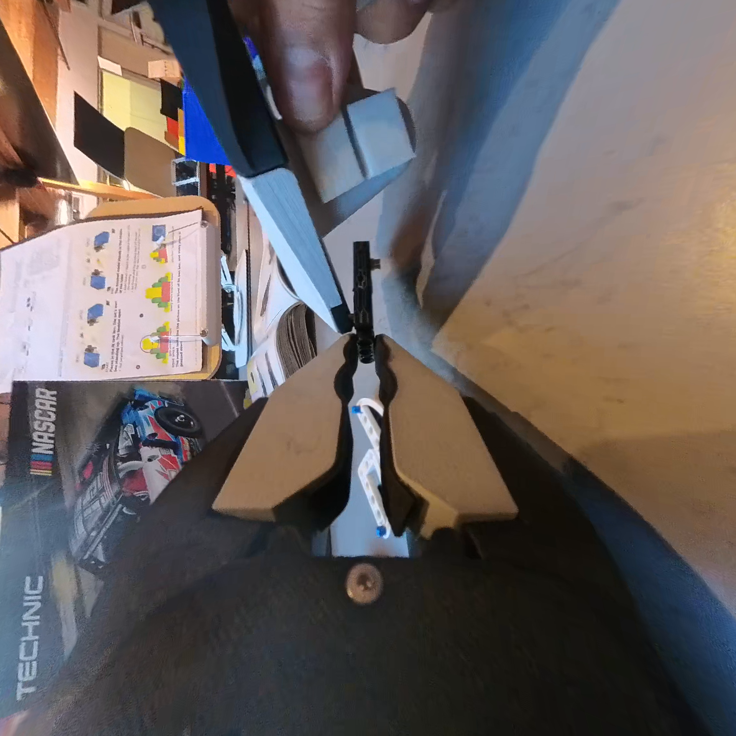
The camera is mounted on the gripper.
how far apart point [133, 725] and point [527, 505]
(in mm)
about 70 millimetres
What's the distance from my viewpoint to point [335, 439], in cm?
about 8.0 centimetres
